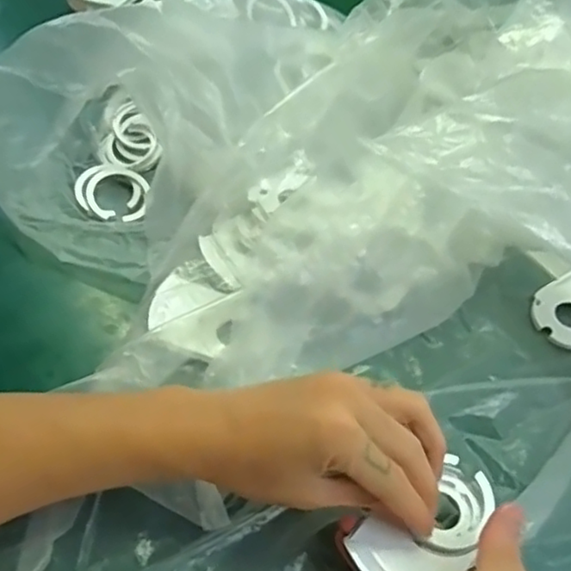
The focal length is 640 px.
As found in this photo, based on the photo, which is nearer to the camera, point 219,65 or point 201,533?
point 201,533

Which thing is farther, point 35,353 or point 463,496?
point 35,353

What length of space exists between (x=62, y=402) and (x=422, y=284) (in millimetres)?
268

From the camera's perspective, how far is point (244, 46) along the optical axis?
55.3 centimetres

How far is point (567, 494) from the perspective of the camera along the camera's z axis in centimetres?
39.6

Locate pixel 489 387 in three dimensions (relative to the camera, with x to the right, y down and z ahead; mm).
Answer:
(135, 68, 425)

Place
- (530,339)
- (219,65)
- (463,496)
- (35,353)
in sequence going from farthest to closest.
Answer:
(219,65)
(530,339)
(35,353)
(463,496)

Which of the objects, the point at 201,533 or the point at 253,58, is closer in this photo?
the point at 201,533

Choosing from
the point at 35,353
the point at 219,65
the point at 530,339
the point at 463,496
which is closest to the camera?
the point at 463,496

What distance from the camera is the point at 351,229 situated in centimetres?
40.7

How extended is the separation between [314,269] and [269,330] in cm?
5.2

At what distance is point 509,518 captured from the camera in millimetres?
307

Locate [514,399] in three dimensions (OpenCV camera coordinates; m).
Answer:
(0.153, 0.076, 0.427)

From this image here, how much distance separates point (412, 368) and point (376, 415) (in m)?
0.150

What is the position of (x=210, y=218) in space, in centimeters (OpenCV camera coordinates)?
(-5.8, -5.1, 49.1)

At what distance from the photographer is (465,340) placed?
46.3cm

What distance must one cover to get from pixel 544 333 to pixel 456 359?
7.9cm

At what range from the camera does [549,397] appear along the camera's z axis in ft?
1.430

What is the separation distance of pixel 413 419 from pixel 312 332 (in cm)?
13.4

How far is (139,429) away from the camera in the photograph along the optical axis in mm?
322

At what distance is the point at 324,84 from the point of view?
507 mm

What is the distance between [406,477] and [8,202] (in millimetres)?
363

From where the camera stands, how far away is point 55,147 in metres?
0.527
